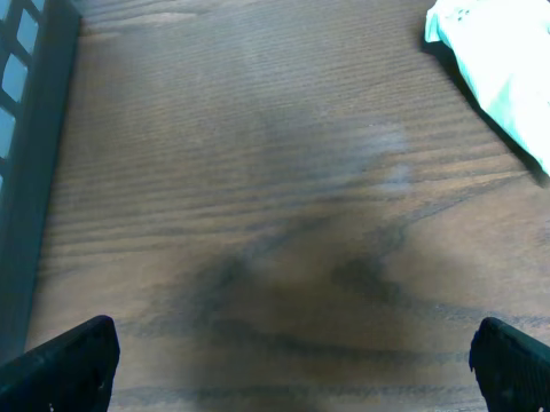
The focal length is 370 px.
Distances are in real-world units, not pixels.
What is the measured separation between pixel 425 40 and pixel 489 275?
0.15 meters

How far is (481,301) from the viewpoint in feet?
0.55

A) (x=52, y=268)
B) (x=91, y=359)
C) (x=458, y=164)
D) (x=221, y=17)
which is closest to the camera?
(x=91, y=359)

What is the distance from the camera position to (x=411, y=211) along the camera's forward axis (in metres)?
0.19

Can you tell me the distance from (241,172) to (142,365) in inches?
4.52

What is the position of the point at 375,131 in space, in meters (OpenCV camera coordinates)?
(0.058, -0.044, 0.214)

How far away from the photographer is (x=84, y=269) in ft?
0.70

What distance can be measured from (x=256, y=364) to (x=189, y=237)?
0.08m

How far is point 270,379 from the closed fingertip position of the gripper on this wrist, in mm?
92

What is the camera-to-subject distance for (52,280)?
21.5 cm

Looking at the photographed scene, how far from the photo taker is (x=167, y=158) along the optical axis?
23.4cm

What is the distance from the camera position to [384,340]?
6.73 inches

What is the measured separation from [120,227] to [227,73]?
4.77 inches

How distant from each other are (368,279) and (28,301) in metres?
0.18

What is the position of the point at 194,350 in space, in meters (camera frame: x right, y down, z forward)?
(-0.040, 0.072, 0.186)

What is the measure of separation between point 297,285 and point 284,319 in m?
0.02

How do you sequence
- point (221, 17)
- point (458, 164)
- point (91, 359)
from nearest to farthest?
point (91, 359)
point (458, 164)
point (221, 17)

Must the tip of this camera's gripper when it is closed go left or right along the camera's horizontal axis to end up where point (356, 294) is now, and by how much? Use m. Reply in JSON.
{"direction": "right", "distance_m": 0.037}

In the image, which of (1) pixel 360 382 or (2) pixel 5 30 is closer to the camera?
(1) pixel 360 382

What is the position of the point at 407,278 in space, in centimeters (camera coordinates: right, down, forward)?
(6.5, 3.6, 17.9)

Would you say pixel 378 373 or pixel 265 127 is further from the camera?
pixel 265 127

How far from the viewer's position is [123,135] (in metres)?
0.25

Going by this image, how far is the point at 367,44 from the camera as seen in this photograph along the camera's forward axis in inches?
9.47

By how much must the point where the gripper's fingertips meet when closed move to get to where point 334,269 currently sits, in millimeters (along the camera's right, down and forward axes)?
(27, -2, 93)

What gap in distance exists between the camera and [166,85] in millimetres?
258

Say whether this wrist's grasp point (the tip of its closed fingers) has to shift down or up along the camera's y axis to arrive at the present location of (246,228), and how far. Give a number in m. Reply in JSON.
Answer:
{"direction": "up", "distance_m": 0.022}

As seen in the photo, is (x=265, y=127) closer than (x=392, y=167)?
No
